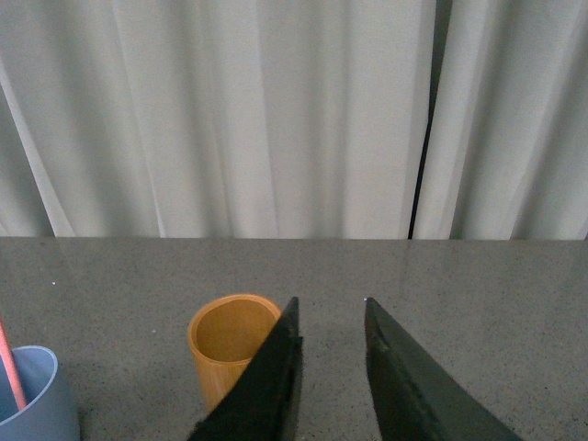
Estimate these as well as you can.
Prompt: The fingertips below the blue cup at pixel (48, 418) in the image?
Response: No.

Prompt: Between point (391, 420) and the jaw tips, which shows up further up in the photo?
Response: The jaw tips are further up in the photo.

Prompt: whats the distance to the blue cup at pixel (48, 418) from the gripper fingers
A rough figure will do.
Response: The gap from the gripper tips to the blue cup at pixel (48, 418) is around 28 centimeters.

